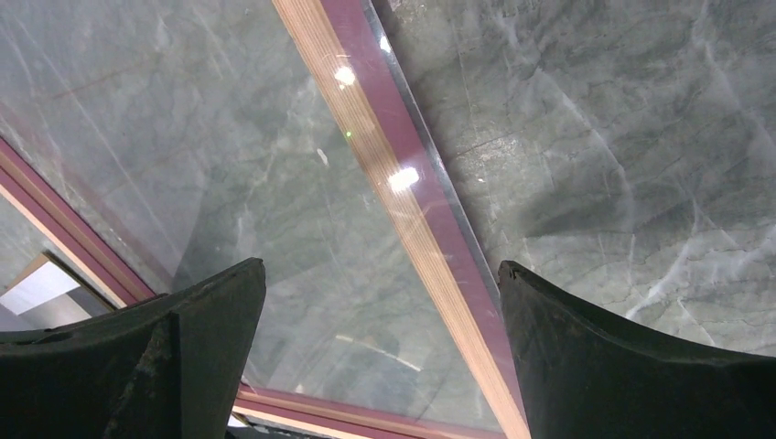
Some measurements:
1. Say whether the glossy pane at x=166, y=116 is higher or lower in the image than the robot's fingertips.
higher
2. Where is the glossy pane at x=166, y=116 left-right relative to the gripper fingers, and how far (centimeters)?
left 11.0 cm
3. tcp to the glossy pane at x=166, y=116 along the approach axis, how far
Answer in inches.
3.3 in
